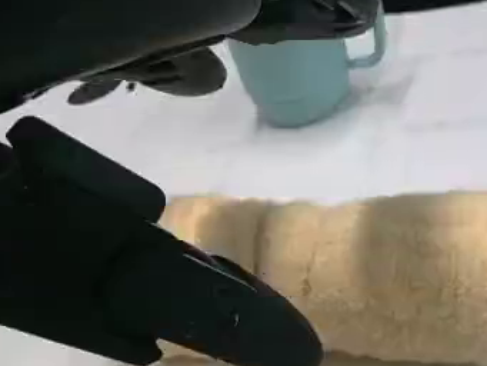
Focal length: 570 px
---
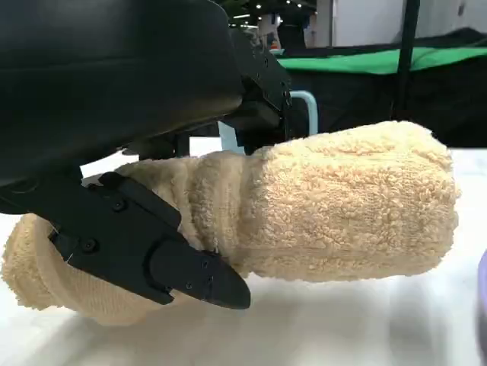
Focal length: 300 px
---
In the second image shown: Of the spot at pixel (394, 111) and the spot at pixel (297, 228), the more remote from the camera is the spot at pixel (394, 111).
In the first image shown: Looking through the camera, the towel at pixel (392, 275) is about 0.178 meters away.
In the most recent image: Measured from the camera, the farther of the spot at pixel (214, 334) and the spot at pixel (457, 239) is the spot at pixel (457, 239).
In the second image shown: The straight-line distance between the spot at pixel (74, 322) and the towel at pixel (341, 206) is 0.159 meters.
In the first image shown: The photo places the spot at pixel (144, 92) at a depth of 0.520 meters.
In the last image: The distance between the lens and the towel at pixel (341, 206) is 0.102 meters.
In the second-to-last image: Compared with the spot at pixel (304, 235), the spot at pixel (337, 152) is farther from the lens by 0.141 meters.
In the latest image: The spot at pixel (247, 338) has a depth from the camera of 0.145 meters.
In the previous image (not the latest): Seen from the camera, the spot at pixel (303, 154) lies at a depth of 0.347 meters.
